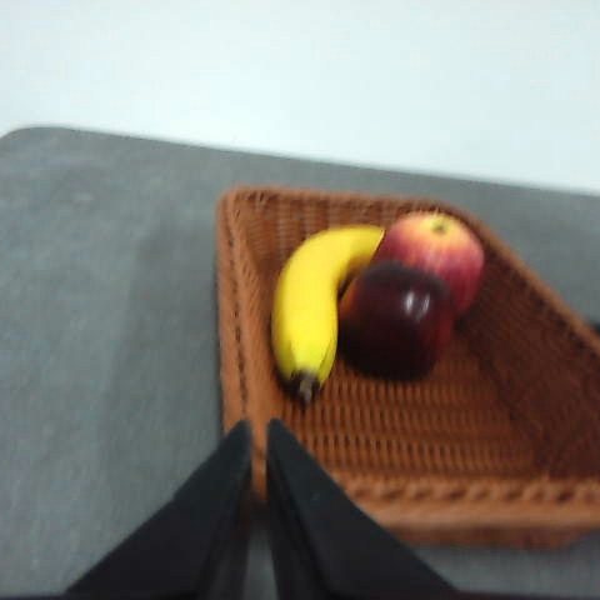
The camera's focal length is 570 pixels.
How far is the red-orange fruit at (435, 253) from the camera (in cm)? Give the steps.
True size ≈ 6.6 cm
Edge pixels: (394, 224), (479, 285)
Apparent size = √((479 - 394)² + (285 - 224)²) = 105 px
Depth = focal length × true size / apparent size = 570 × 6.6 / 105 = 35.8 cm
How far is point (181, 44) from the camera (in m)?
0.67
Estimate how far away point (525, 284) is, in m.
0.35
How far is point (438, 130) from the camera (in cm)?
72.6
